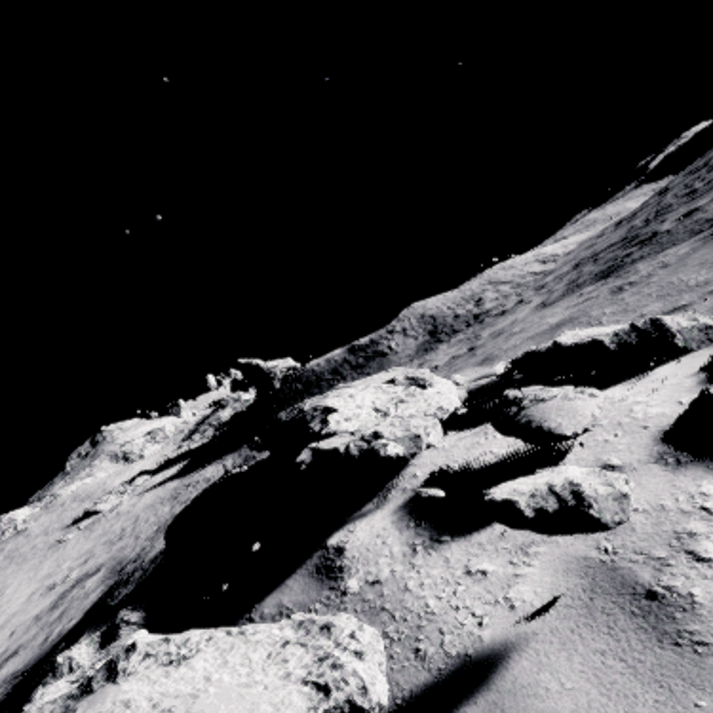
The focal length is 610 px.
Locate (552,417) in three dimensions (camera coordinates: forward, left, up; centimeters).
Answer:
(418, -134, -44)

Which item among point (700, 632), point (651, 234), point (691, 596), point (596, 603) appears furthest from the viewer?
point (651, 234)

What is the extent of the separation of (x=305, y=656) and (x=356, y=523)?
10.3ft

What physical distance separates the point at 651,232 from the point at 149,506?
29169 millimetres

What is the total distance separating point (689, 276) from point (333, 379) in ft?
88.4

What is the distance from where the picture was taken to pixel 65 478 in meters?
54.8

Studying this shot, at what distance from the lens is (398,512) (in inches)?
185

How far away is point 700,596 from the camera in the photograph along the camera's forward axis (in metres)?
2.43

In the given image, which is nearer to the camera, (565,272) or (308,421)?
(308,421)

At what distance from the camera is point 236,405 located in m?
53.0

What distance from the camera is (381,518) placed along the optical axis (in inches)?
186

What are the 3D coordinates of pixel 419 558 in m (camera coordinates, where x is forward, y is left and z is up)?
(3.81, -0.41, -1.33)

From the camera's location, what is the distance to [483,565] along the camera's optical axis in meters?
3.38

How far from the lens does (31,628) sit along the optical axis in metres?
20.3

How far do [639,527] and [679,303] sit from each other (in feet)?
16.6

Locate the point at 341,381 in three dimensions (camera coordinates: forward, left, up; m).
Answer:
(33.40, 0.85, -1.57)

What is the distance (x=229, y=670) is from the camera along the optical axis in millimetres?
1727

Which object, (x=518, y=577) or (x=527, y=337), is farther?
(x=527, y=337)

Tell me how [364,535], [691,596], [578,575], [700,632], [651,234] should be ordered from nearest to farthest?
[700,632], [691,596], [578,575], [364,535], [651,234]

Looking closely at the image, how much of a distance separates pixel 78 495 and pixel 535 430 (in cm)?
5051

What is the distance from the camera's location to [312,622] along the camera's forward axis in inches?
73.9

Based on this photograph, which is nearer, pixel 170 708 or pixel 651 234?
pixel 170 708

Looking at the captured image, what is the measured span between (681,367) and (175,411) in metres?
61.6
